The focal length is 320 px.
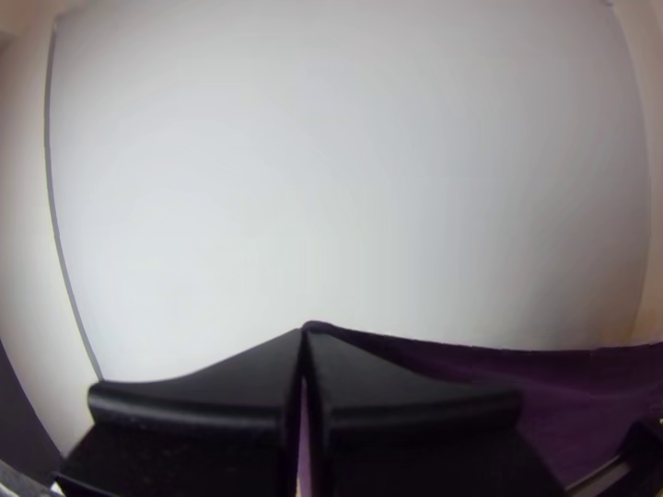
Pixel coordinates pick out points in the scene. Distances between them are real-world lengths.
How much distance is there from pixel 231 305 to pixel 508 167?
69.5 centimetres

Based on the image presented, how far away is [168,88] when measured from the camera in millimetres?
582

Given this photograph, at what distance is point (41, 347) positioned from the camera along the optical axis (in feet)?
2.27

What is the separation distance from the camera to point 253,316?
674mm

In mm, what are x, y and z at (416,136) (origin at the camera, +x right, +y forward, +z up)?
(178, 610, 229)

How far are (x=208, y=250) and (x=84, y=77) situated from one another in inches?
23.77

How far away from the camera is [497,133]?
60.5cm

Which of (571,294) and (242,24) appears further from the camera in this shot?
(571,294)

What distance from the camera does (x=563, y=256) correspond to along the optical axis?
2.178ft

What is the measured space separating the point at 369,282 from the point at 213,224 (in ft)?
1.16

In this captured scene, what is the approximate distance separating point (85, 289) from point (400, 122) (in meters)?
0.88

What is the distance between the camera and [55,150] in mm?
586

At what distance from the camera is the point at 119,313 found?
66.9cm

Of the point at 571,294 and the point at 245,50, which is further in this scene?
the point at 571,294

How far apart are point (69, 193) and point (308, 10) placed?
74.5 centimetres

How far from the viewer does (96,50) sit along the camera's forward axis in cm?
54.2

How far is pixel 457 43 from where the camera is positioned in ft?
1.84

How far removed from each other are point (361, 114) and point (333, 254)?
294 mm

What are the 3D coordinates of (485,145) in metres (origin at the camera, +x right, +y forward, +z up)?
(0.340, 0.611, 0.223)

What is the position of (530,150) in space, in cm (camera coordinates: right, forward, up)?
(46.8, 61.0, 22.7)
